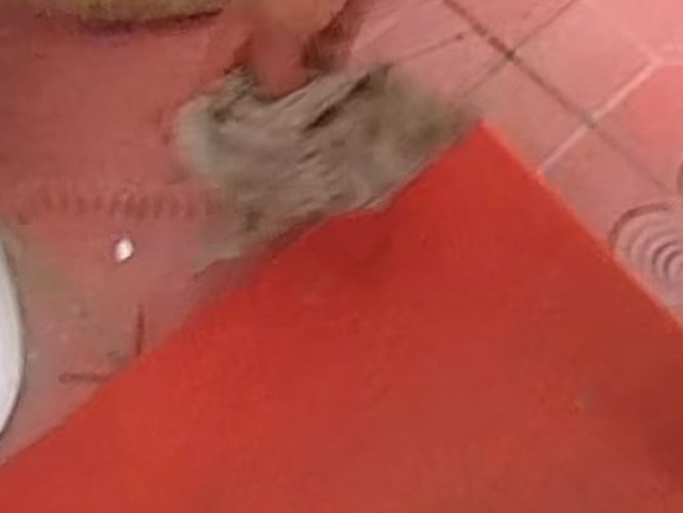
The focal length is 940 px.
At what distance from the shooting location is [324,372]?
1.682 feet

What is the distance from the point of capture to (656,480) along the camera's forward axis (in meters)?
0.507

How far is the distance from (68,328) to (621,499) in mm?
311

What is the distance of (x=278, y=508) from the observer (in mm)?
479

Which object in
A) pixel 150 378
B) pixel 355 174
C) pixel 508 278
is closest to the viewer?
pixel 355 174

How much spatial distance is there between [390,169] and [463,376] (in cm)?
13.3

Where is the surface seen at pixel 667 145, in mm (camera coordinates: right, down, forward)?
(195, -64, 597)

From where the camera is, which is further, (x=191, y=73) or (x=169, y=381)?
(x=191, y=73)

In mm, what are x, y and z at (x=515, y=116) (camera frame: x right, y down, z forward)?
(104, -82, 593)

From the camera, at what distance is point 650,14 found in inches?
25.15

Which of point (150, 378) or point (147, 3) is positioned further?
point (147, 3)

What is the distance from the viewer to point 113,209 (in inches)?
21.33

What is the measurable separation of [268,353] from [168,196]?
0.111 metres

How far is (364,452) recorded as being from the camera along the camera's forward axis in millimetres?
496

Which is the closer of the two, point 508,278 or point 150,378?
point 150,378

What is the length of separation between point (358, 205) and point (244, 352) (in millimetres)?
109

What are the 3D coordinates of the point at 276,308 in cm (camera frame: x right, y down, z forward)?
(-3.7, 3.0, 52.3)

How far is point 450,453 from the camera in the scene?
0.501 metres

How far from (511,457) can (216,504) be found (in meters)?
0.159

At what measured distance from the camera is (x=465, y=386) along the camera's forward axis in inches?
20.44

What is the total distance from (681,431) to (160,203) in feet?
1.033

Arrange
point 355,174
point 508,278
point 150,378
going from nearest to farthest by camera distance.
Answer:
1. point 355,174
2. point 150,378
3. point 508,278

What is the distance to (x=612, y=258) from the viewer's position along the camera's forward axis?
56.5cm
